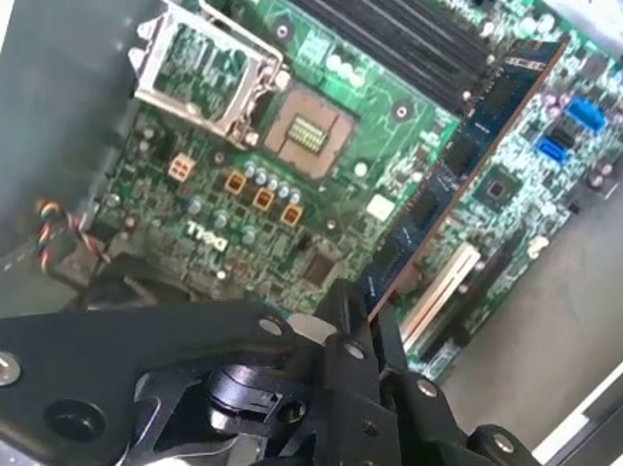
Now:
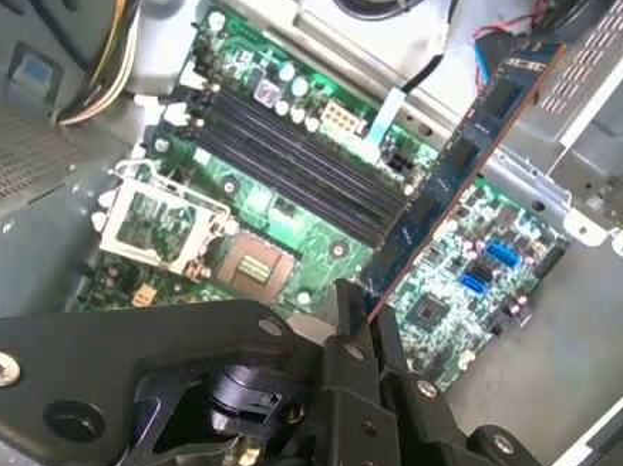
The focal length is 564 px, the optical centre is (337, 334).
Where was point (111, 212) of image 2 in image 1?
[151, 49]
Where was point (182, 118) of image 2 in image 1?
out of view
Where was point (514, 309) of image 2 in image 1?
[596, 181]
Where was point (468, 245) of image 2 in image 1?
[550, 99]
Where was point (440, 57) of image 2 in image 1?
out of view
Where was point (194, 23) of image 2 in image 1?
out of view
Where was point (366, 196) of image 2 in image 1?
[438, 41]
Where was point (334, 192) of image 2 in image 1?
[402, 35]
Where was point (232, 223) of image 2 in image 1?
[284, 75]
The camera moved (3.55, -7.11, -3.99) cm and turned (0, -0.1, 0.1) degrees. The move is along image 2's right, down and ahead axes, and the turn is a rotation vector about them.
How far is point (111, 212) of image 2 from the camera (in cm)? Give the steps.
Match in image 1: (151, 49)
Lens distortion: small
Without the rotation = (151, 49) rotated by (0, 0.1, -0.1) degrees = (152, 49)
Disparity in y = 49 - 212 = -163 px
Pixels from centre = 49 - 334 = -285 px
Depth = (focal length * move down - pixels from centre * move ahead) / disparity = (564 * (-7.11) - (-285) * (-3.99)) / (-163) = (-4010.04 - 1137.15) / (-163) = -5147.19 / (-163) = 31.6 cm
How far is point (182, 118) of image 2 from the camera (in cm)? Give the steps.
Match in image 1: out of view, so can't triangulate
Depth ~ 29.9 cm
